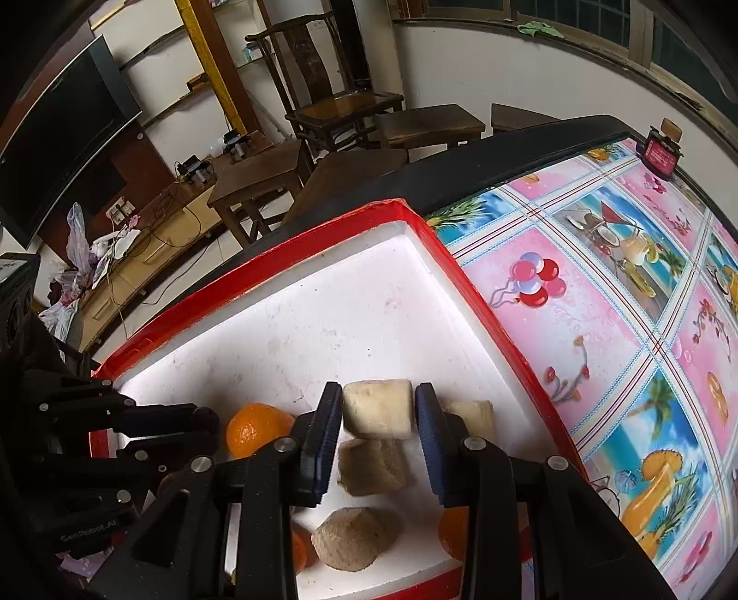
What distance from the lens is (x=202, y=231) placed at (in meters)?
1.305

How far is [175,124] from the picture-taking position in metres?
1.071

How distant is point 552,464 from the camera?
63 mm

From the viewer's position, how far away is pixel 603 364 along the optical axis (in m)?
0.133

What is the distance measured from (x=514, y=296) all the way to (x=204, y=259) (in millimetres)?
1658

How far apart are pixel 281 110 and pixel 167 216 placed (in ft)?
3.151

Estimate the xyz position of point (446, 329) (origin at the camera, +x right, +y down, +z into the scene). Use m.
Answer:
(0.039, 0.007, 0.156)

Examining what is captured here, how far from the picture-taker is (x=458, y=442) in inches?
3.20

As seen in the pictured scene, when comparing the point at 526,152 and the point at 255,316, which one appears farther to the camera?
the point at 526,152

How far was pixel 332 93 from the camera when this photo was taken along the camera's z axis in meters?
1.199

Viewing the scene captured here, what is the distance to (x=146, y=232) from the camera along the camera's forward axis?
1.121 meters

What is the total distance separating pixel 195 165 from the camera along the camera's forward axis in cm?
114.2

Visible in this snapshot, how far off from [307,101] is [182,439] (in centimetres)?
161.3

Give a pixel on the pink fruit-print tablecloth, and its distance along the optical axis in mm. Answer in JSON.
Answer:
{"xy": [600, 323], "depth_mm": 145}

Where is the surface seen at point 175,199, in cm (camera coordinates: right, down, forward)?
(-113.9, -66.5, 120.5)

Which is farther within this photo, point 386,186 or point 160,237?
point 160,237

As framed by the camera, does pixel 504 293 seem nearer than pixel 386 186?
Yes

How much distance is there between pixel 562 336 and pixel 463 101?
66.19 inches
